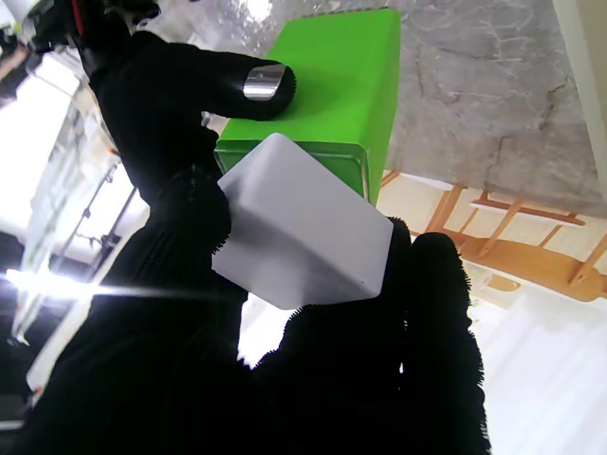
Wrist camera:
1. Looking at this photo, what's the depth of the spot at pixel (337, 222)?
11.3 cm from the camera.
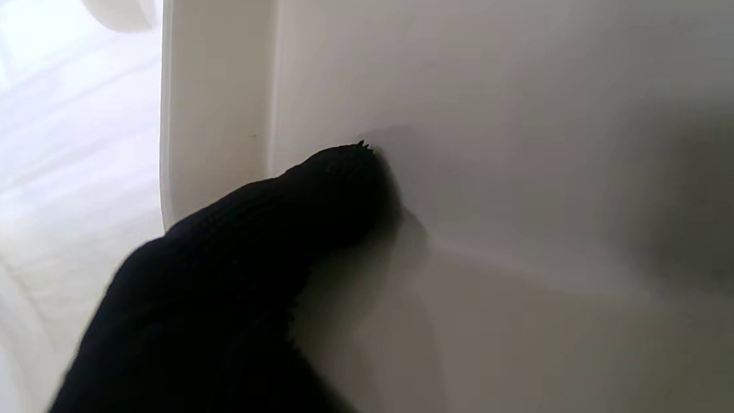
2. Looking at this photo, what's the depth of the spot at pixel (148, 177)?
28.4 cm from the camera.
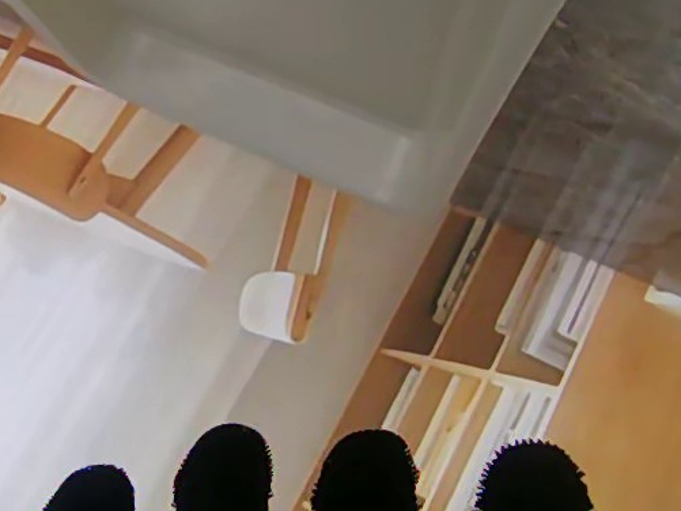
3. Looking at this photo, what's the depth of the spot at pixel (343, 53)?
35.3 cm from the camera.
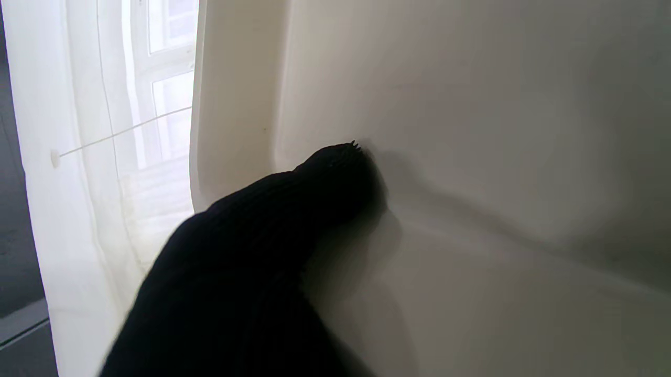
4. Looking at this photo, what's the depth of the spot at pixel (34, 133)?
58.2 cm from the camera.
